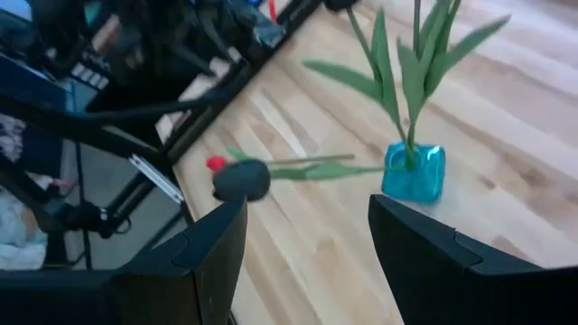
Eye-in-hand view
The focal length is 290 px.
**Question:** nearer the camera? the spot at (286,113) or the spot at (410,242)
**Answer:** the spot at (410,242)

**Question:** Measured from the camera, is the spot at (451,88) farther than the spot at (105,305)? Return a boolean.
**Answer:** true

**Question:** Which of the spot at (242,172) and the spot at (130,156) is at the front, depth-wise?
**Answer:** the spot at (242,172)

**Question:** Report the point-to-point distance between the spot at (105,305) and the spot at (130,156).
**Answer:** 74.5 cm

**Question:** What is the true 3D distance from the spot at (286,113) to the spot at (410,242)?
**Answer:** 56.1 cm

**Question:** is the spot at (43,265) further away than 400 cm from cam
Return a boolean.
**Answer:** false

